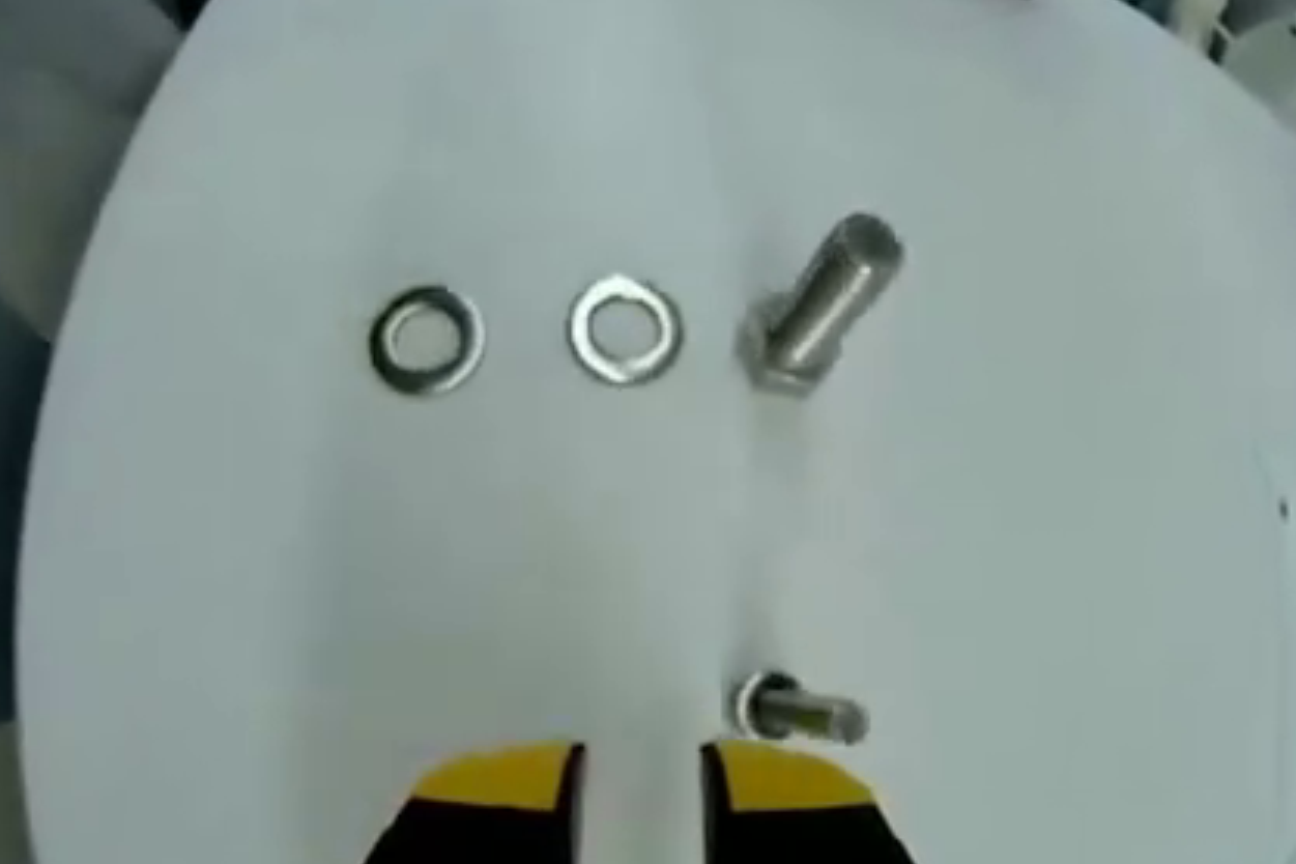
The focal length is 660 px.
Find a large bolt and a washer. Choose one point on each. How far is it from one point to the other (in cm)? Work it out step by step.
Large bolt: pixel (794, 334), depth ≈ 17.8 cm
Washer: pixel (620, 371), depth ≈ 19.6 cm
Gap across the image ≈ 4.9 cm
Depth gap = 19.6 − 17.8 = 1.8 cm
Total distance = √(gap across the image² + depth gap²) = √(4.9² + 1.8²) = 5.2 cm
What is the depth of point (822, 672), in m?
0.179
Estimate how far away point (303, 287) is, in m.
0.192
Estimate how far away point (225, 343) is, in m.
0.184
